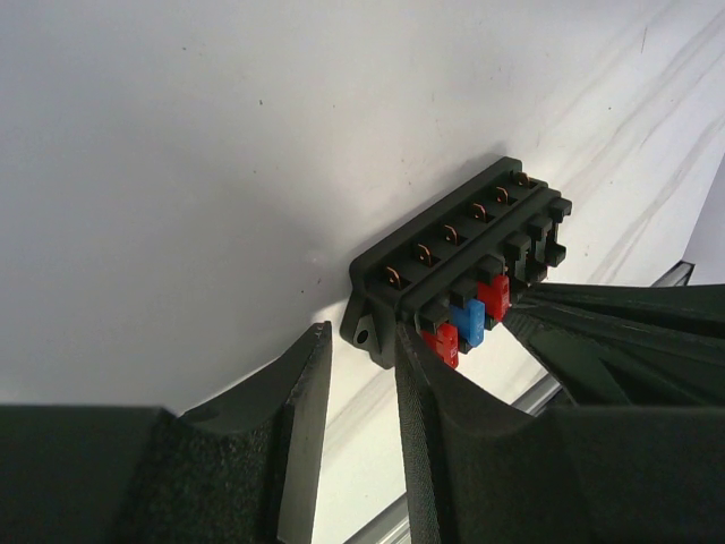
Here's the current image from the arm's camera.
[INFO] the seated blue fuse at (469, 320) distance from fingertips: 4.1 centimetres
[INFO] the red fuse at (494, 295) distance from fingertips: 5.0 centimetres
